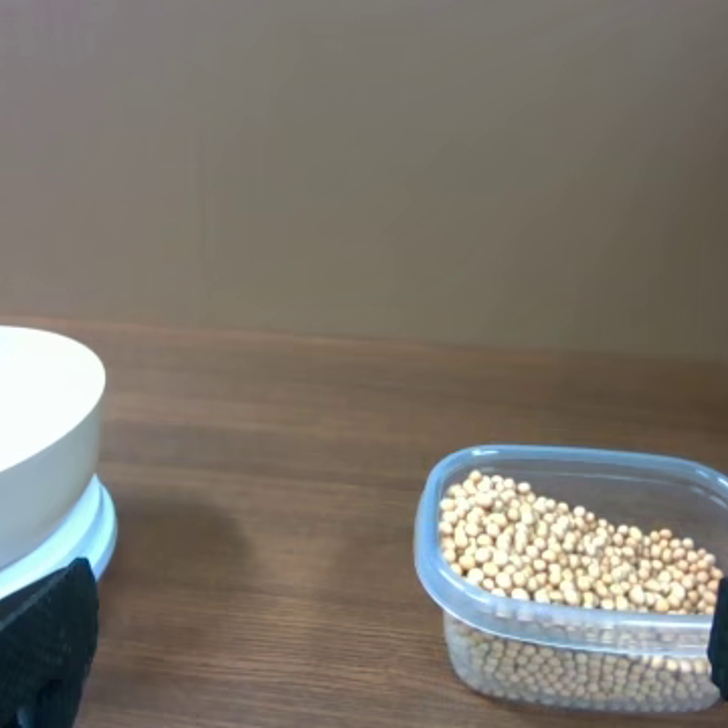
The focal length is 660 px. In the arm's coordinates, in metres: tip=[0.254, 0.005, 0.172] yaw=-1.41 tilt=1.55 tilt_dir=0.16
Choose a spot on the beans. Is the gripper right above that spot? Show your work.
Beans: pixel (587, 547)
Where the gripper would land: below the image
Error right in the image ~ 0.088 m
Error up in the image ~ 0.174 m
Image right, in the arm's axes = (cos(yaw), sin(yaw)) = (cos(-1.41), sin(-1.41)) = (0.160, -0.987)
Image up, in the arm's axes = (-sin(yaw), cos(yaw)) = (0.987, 0.160)
Move = error right * image right + error up * image up = 0.088 * (0.160, -0.987) + 0.174 * (0.987, 0.160) = (0.186, -0.059) m
New position = tip + move = (0.254, 0.005) + (0.186, -0.059) = (0.440, -0.054) m
Length of the move = sqrt(0.186**2 + (-0.059)**2) = 0.195 m
Lined up (within 0.02 m)? 0.195 >= 0.02, so no
